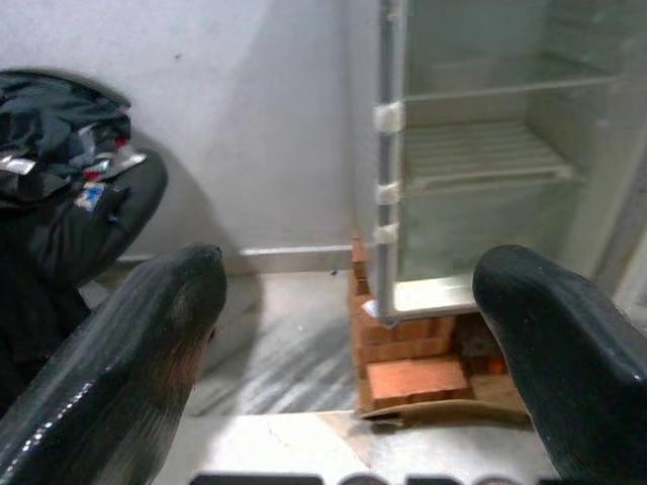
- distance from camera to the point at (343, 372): 1019mm
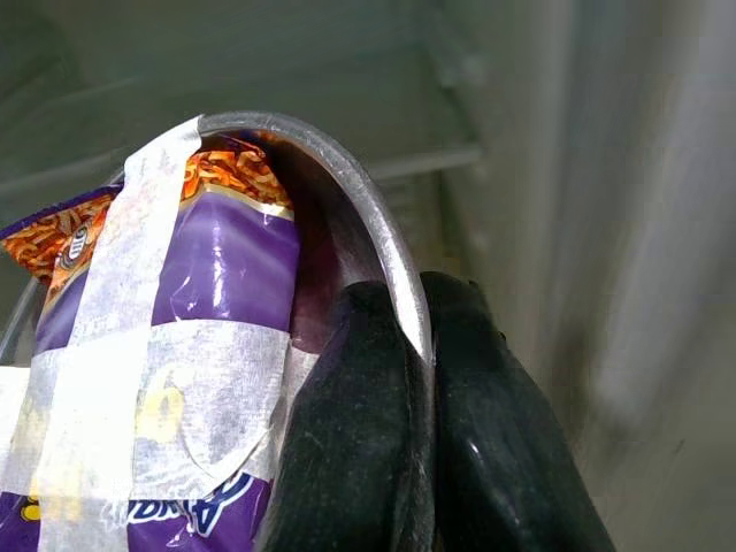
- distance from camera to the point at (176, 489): 91mm
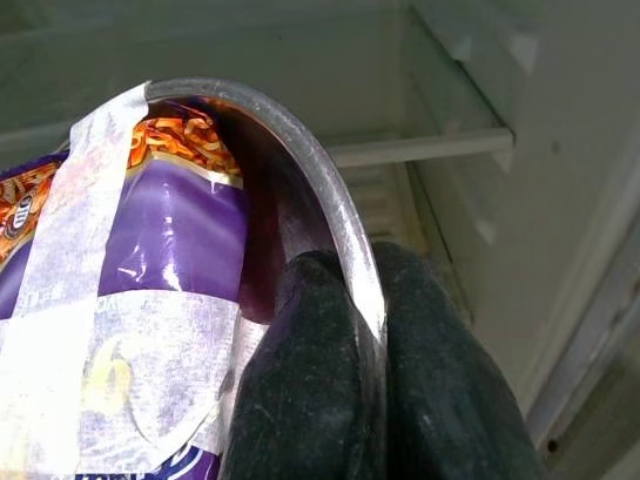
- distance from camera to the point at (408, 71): 440mm
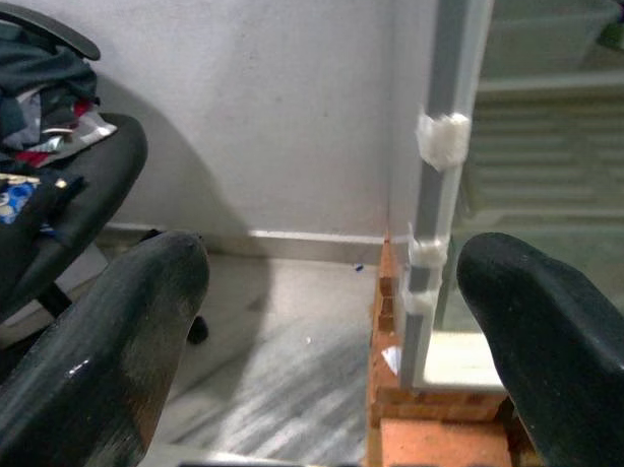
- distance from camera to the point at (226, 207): 1036mm
